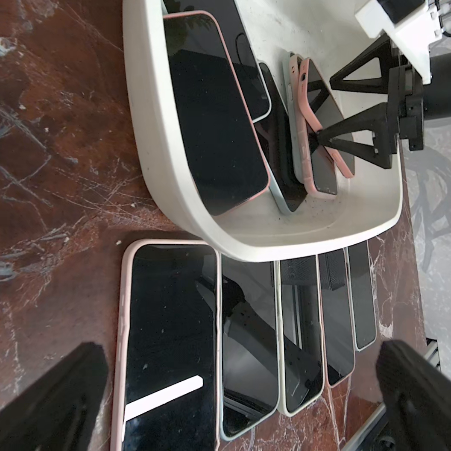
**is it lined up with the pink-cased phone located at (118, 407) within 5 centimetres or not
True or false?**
false

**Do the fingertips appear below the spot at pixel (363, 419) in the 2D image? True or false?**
false

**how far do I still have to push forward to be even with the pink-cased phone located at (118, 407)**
3.6 centimetres

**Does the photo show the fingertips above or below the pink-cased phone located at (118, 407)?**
above

